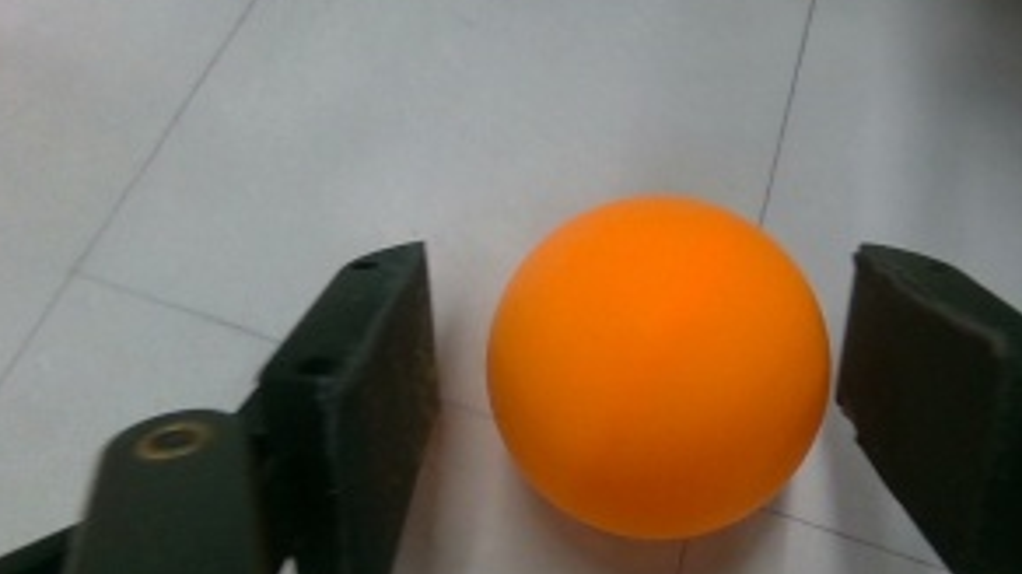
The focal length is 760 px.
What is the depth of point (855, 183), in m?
0.135
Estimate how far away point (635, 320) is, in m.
0.075
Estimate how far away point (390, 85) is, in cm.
12.6
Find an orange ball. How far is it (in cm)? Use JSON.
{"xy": [656, 365], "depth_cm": 7.5}
